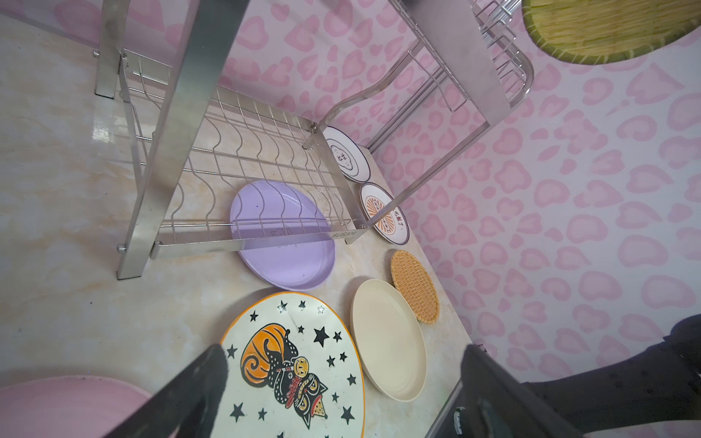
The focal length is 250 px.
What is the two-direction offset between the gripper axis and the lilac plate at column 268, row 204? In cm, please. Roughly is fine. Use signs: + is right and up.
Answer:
[-12, -8]
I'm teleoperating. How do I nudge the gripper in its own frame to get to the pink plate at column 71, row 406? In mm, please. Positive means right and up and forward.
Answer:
[-217, -129, 55]
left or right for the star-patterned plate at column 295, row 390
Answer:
left
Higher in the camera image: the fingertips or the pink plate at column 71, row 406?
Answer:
The fingertips.
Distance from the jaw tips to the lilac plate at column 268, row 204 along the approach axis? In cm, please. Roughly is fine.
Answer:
33
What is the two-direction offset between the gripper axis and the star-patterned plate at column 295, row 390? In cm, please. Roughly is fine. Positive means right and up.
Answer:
[-5, -23]
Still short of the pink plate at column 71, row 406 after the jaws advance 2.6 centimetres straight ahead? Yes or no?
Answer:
Yes.
